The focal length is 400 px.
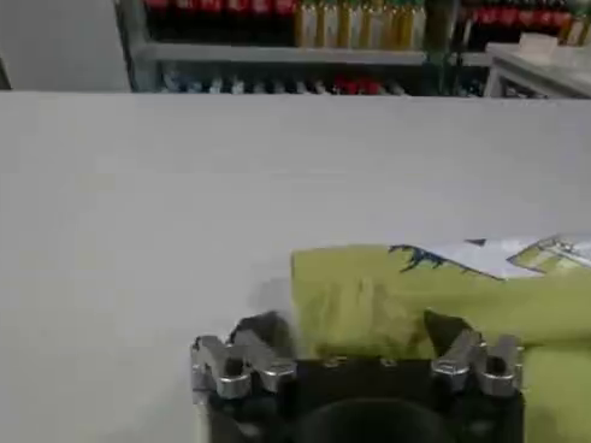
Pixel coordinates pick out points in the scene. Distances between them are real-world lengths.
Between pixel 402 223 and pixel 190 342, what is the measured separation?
0.19m

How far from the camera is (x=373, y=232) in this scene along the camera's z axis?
316mm

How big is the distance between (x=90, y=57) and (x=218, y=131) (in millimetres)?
1518

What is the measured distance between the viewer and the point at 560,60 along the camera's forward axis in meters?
0.99

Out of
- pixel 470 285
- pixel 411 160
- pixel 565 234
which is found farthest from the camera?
pixel 411 160

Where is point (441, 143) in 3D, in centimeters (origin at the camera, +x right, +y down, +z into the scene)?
(17.9, -9.5, 47.6)

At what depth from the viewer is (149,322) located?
0.776ft

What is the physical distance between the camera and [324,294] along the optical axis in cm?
25.0

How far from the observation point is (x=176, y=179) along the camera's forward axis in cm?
38.1

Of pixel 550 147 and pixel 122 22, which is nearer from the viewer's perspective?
pixel 550 147

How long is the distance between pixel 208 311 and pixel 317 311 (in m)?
0.07

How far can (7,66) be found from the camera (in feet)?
5.57

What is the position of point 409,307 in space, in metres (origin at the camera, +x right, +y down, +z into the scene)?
(0.072, 0.054, 0.242)

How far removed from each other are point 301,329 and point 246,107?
397mm

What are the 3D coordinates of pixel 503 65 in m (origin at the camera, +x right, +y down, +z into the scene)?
(0.616, -0.462, 1.127)

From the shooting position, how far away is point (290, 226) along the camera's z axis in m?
0.32

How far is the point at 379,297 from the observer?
0.799ft

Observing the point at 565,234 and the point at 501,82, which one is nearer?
the point at 565,234

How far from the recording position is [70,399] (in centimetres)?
19.6

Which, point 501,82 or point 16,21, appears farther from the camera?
point 16,21

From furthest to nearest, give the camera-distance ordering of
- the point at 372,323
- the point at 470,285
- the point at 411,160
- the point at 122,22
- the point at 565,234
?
the point at 122,22
the point at 411,160
the point at 565,234
the point at 470,285
the point at 372,323

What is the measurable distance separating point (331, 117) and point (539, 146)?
272 mm

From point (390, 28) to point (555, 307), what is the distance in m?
1.23
